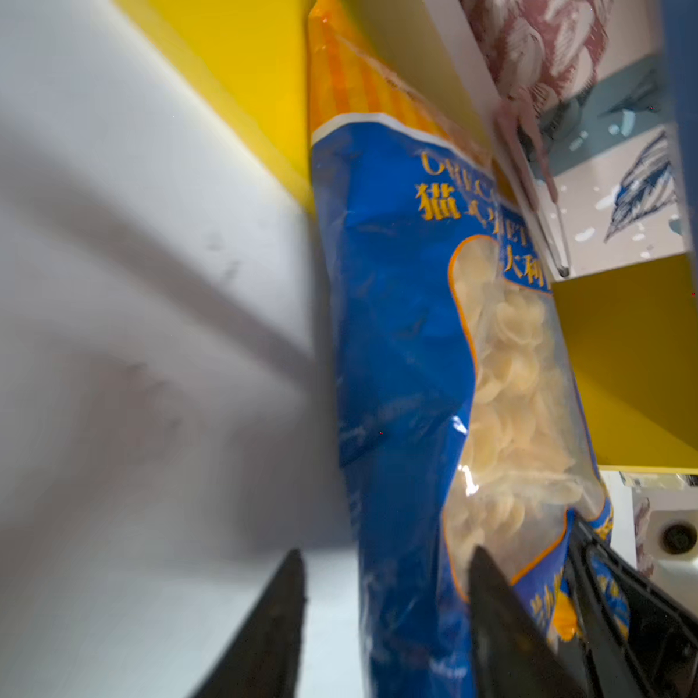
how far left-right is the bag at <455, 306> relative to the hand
25 mm to the right.
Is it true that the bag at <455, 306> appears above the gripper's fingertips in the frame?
Yes.
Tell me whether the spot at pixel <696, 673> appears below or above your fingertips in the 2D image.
Below.
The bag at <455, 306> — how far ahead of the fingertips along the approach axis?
70 mm.
